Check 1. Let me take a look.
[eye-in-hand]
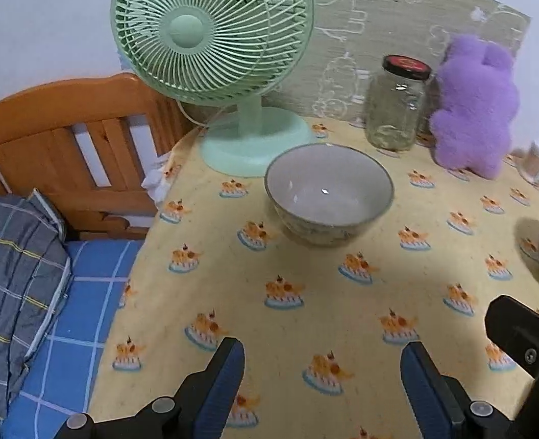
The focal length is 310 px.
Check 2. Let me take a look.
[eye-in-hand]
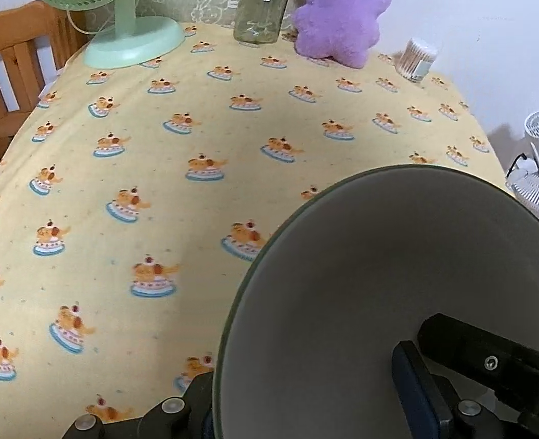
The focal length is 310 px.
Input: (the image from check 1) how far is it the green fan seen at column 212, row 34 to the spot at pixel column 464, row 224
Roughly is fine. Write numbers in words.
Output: fourteen inches
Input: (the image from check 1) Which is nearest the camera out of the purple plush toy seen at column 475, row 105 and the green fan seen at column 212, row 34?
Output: the green fan
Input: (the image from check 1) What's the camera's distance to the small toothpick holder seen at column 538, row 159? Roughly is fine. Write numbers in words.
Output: fifteen inches
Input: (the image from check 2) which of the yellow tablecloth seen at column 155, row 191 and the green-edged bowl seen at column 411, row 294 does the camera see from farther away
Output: the yellow tablecloth
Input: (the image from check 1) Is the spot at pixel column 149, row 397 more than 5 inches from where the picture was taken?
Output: yes
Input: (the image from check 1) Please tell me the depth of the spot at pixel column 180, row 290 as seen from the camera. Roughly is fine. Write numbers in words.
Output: twelve inches
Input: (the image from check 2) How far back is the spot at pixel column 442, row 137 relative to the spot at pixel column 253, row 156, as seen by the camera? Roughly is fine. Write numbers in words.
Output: three inches
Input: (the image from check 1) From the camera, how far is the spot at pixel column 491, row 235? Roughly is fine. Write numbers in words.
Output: thirteen inches
